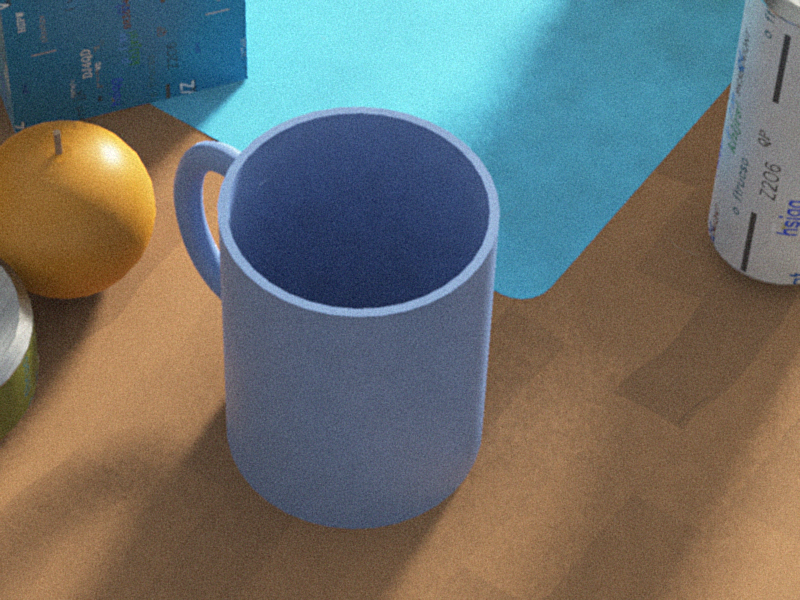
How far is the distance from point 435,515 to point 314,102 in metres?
0.20

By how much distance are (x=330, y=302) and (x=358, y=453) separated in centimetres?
8.8

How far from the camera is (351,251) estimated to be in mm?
908

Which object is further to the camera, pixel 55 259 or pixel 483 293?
pixel 55 259

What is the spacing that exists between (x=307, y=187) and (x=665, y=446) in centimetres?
15.4

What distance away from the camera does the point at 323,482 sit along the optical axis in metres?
0.87

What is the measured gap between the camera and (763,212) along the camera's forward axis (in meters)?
0.93

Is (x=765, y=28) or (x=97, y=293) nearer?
(x=765, y=28)

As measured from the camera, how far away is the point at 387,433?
84.9 cm

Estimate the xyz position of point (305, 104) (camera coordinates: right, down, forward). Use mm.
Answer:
(-36, -74, 1012)

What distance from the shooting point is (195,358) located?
932 millimetres

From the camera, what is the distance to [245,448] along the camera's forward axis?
2.903ft

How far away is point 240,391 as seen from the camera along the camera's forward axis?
86.4 centimetres

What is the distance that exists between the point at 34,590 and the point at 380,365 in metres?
0.14

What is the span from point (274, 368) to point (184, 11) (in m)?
0.20

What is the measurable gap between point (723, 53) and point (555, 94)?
0.07 metres

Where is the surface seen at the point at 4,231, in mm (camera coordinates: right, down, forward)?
(-136, -23, 912)

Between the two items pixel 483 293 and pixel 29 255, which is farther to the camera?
pixel 29 255

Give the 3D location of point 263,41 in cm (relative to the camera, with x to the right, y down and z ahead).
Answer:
(-5.3, -10.1, 103.3)

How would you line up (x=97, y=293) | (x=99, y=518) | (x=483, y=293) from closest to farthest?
(x=483, y=293) → (x=99, y=518) → (x=97, y=293)

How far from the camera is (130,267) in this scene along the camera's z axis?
932mm

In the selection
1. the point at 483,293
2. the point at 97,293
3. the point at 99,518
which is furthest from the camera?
the point at 97,293

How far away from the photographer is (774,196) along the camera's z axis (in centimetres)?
92.1
